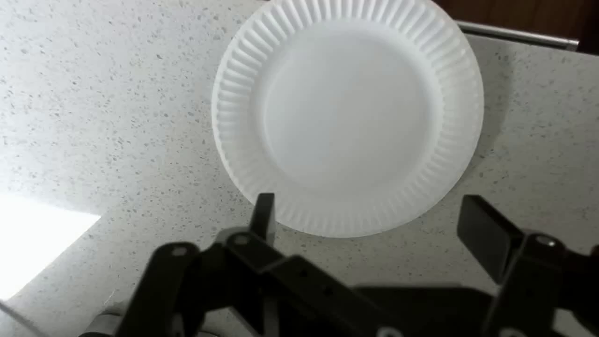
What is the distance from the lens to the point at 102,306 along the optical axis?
41.5 centimetres

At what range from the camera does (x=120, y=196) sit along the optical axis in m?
0.35

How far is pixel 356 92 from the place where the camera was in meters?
0.29

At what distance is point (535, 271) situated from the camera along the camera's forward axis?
0.09m

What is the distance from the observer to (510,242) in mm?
124

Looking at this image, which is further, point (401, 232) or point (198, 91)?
point (401, 232)

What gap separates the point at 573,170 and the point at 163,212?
393 millimetres

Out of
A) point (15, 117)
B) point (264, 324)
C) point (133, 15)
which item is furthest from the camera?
point (15, 117)

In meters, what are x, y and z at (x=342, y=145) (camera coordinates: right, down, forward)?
(0.037, -0.022, 0.311)

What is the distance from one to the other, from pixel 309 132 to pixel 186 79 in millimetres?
116

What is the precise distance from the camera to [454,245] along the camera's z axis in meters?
0.35

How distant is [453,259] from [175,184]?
11.61 inches

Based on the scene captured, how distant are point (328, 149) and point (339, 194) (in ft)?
0.16

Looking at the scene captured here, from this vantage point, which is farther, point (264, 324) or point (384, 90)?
point (384, 90)

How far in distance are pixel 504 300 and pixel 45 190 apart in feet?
1.36

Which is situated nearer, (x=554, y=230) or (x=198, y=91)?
(x=198, y=91)

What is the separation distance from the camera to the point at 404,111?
292 millimetres

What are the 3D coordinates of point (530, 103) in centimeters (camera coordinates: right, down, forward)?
(19.1, -5.6, 28.7)

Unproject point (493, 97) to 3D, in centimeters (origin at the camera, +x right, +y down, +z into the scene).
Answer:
(16.1, -6.0, 28.7)

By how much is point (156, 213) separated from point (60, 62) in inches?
6.34

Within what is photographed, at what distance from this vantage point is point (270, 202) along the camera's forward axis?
148mm

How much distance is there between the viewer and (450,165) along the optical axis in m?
0.30

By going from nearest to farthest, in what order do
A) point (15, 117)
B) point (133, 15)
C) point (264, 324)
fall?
point (264, 324) → point (133, 15) → point (15, 117)
